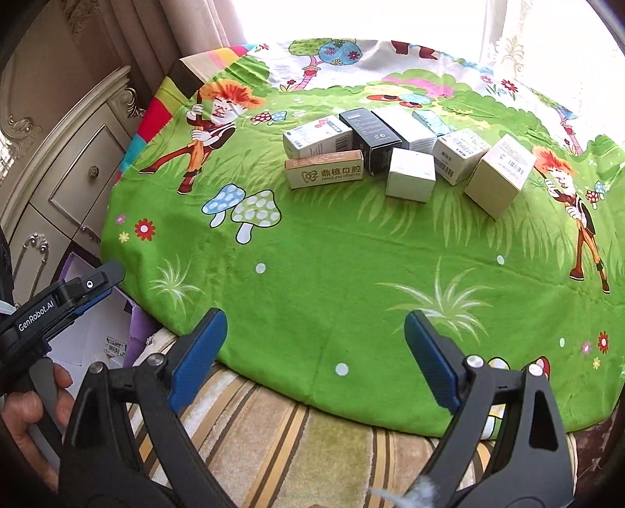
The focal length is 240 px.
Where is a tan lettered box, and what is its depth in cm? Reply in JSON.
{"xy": [324, 170], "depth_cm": 23.3}
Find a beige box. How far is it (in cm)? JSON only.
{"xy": [499, 174], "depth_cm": 16.7}
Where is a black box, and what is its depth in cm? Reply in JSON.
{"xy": [369, 135], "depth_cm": 23.0}
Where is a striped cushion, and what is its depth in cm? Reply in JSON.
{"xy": [312, 441], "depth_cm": 12.1}
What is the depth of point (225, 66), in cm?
36.3
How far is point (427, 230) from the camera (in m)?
0.208
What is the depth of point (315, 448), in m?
0.116
